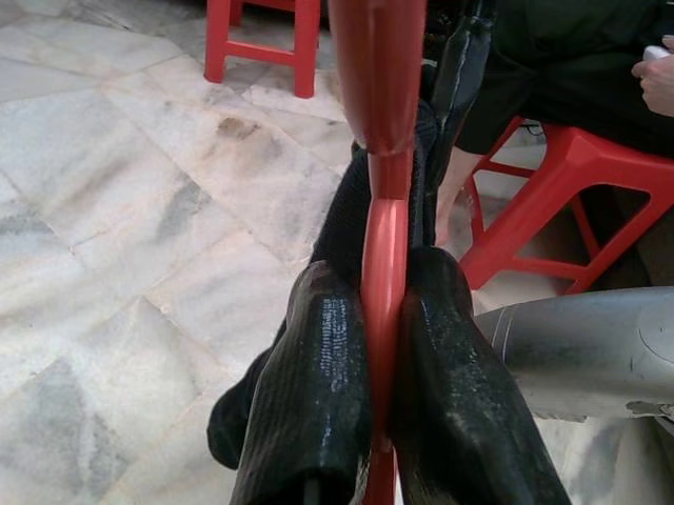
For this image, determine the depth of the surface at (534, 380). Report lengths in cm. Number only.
31.8
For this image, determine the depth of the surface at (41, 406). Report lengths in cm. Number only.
73.0
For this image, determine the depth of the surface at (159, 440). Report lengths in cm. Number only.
74.2
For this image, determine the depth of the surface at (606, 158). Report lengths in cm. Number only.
78.8
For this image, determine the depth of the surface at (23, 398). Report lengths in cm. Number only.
73.1
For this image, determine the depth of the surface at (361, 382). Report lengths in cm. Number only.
6.0
